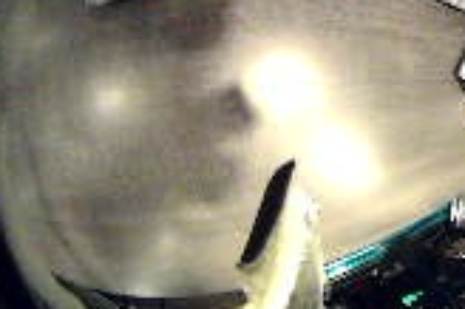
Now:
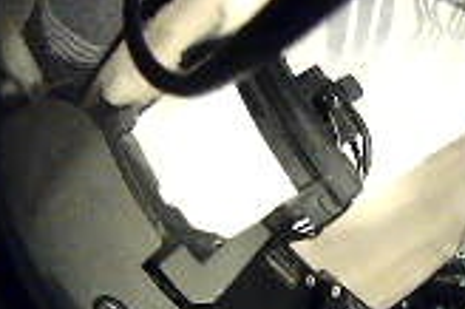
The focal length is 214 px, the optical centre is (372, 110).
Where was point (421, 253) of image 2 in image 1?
[422, 149]
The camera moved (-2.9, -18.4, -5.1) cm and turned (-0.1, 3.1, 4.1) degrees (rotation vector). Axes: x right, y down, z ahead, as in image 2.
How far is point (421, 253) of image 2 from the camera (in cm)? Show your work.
Same point in image 1: (422, 149)
Lens distortion: too large to triangulate
Depth by eye ≈ 29.2 cm
